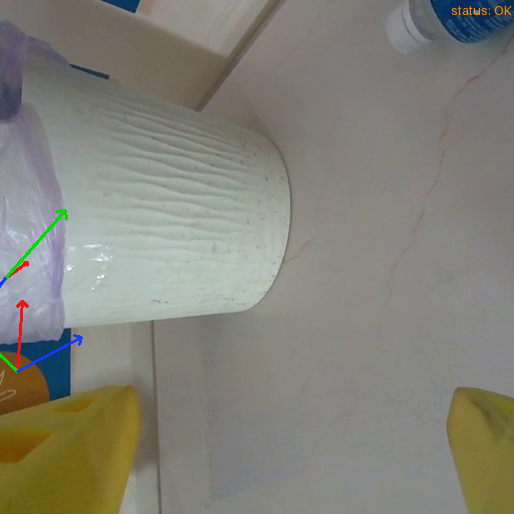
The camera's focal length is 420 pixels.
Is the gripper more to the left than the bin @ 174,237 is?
no

